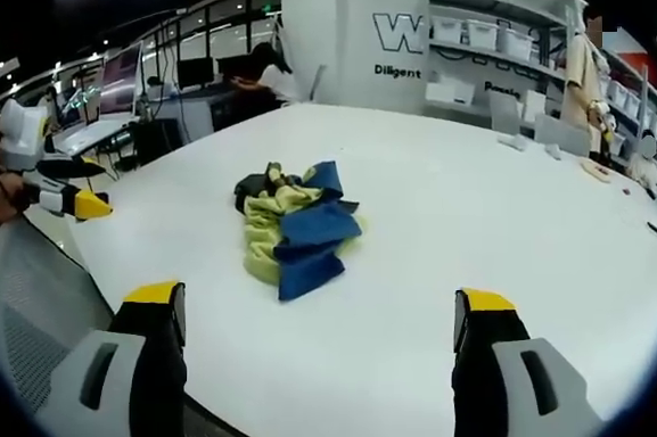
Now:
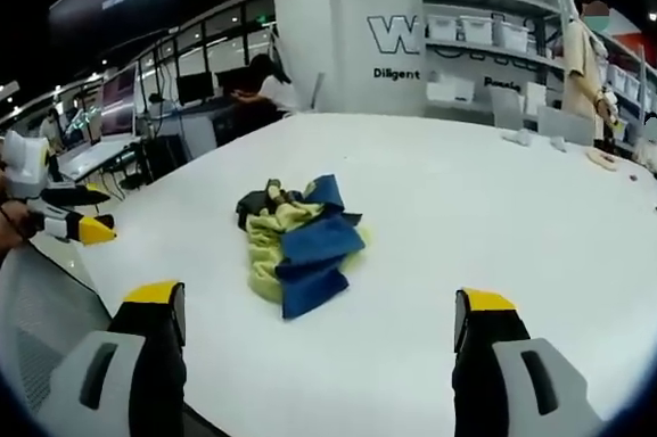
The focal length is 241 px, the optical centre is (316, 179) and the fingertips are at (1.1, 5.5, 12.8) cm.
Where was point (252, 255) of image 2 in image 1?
[249, 236]
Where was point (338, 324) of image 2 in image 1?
[334, 309]
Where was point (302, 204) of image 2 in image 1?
[302, 187]
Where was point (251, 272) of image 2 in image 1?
[247, 253]
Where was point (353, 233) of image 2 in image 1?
[350, 219]
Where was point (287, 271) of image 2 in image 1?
[285, 252]
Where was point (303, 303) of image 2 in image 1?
[300, 285]
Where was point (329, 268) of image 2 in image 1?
[326, 251]
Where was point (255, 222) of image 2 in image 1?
[254, 203]
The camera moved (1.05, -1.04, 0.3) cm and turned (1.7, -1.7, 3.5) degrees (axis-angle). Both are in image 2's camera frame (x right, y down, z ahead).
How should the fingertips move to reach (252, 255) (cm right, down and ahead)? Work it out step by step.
Match in image 1: (249, 236)
Lens distortion: small
With the camera's turn undone = (249, 236) rotated by (-1.7, 1.7, -3.5) degrees = (260, 247)
Disparity in x = 260 − 252 = 8 px, too small to triangulate
Depth ≈ 29.7 cm
Right of the camera ≈ -8.4 cm
Down from the camera ≈ 10.0 cm
From the fingertips = (right, down, depth) − fingertips = (-8.4, 10.0, 29.7) − (1.1, 5.5, 12.8) = (-9.5, 4.5, 16.9) cm
Between the fingers? no
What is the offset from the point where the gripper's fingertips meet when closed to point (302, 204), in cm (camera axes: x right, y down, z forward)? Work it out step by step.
Match in image 1: (302, 187)
Lens distortion: small
With the camera's turn undone = (302, 187) rotated by (-1.7, 1.7, -3.5) degrees = (310, 195)
Disparity in y = 195 − 204 = -9 px, too small to triangulate
Depth ≈ 32.9 cm
Right of the camera = (x − centre x) × depth ÷ focal length = (302 − 316) × 32.9 ÷ 241 = -1.9 cm
Down from the camera = (y − centre y) × depth ÷ focal length = (204 − 179) × 32.9 ÷ 241 = 3.4 cm
From the fingertips = (right, down, depth) − fingertips = (-1.9, 3.4, 32.9) − (1.1, 5.5, 12.8) = (-3.0, -2.1, 20.1) cm
Between the fingers? no
